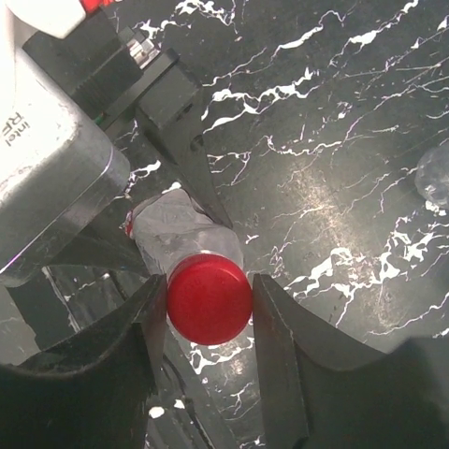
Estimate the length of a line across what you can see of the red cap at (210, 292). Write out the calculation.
Actual size ~ 3.2 cm
Edges: (210, 254), (210, 344)
Size in the image = 344 - 254 = 90 px
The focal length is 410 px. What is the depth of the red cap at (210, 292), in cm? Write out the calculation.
Distance from the camera = focal length * actual size / size in the image = 410 * 3.2 / 90 = 14.6 cm
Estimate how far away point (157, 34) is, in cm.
45.1
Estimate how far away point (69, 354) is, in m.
0.07
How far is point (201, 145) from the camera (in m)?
0.18
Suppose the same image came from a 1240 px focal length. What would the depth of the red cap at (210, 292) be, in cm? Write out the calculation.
Distance from the camera = focal length * actual size / size in the image = 1240 * 3.2 / 90 = 44.1 cm
